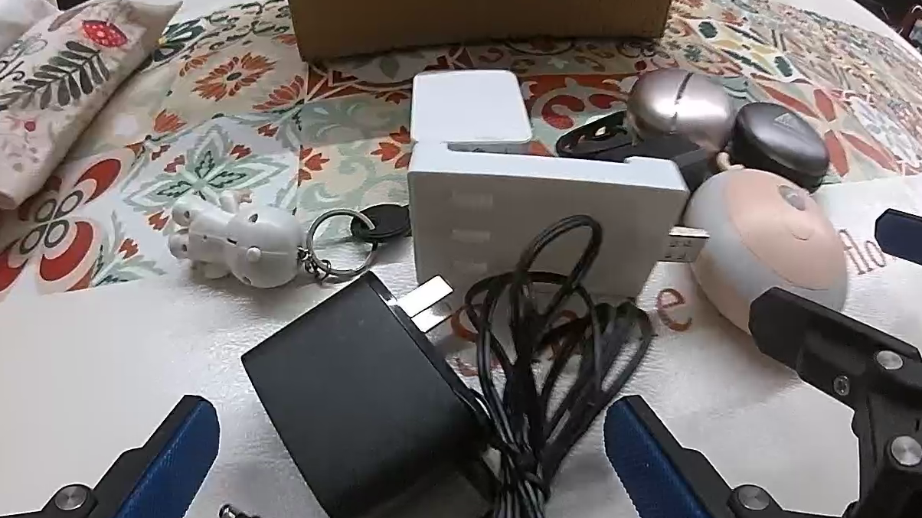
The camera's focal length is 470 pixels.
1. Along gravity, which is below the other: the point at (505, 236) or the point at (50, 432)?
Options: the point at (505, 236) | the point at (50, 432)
the point at (50, 432)
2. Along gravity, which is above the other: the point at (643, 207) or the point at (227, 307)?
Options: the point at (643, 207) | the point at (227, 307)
the point at (643, 207)
